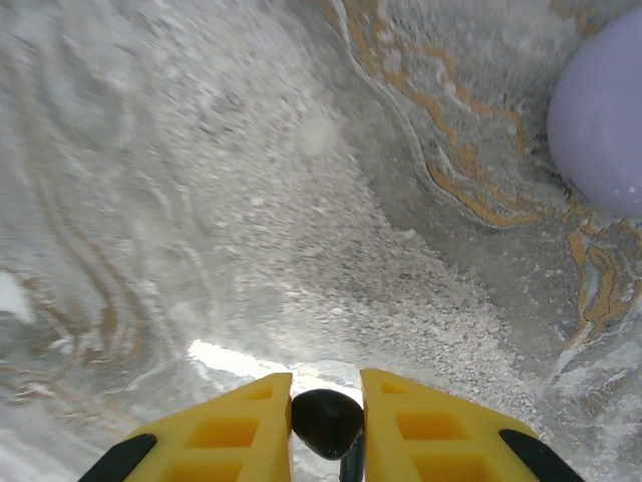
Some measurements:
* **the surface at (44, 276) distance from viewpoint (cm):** 13.7
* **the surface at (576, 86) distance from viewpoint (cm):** 9.1
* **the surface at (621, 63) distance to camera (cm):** 8.5
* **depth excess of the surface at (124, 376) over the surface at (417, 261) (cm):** 2.3
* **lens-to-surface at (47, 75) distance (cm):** 12.3
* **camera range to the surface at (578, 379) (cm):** 11.8
